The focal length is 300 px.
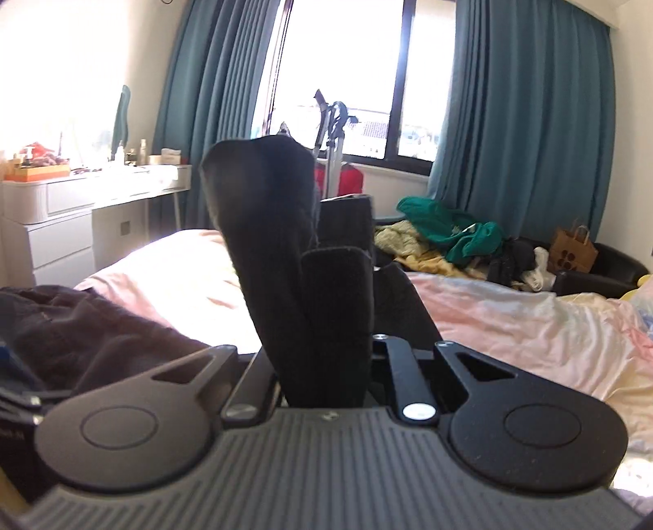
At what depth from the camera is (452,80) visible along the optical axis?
1426 millimetres

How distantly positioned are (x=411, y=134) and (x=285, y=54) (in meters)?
1.07

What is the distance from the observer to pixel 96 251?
57.15 inches

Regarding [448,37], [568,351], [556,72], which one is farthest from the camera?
[448,37]

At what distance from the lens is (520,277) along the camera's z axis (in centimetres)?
120.6

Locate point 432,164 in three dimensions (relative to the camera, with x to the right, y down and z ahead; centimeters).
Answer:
(61.7, -55.4, 176.0)

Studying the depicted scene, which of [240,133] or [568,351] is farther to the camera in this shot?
[240,133]

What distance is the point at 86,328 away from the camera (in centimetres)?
26.3

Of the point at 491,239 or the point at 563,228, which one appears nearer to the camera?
the point at 491,239

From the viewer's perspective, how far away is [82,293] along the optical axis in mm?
313

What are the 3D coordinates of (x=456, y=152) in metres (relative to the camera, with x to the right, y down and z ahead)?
(0.693, -0.570, 1.548)

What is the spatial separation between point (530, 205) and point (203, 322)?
182.5 centimetres

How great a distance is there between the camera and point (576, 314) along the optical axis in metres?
0.58

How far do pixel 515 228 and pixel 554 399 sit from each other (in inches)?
72.87

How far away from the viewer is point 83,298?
0.993 feet

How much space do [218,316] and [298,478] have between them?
0.43m

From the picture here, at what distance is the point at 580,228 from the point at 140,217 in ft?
9.20

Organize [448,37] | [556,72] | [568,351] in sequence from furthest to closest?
[448,37] → [556,72] → [568,351]

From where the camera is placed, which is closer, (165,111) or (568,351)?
(568,351)

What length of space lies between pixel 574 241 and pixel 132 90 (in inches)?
110.04

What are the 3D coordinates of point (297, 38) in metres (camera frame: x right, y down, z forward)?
(-0.252, -1.538, 1.766)

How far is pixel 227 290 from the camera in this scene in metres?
0.51

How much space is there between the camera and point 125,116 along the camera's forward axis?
4.581 ft
